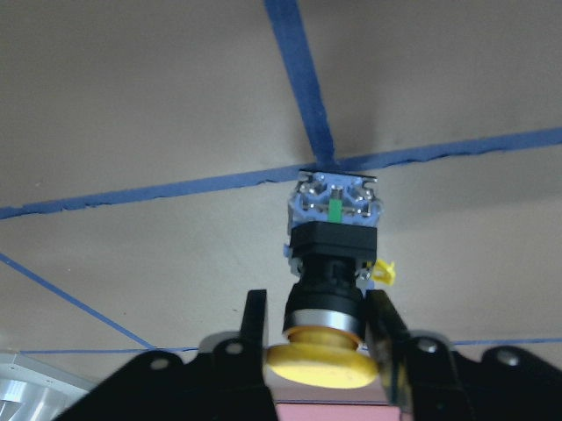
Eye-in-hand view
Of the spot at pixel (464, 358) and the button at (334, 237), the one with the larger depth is the button at (334, 237).
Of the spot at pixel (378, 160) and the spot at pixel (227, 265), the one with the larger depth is the spot at pixel (227, 265).
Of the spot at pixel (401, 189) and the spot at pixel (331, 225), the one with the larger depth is the spot at pixel (401, 189).
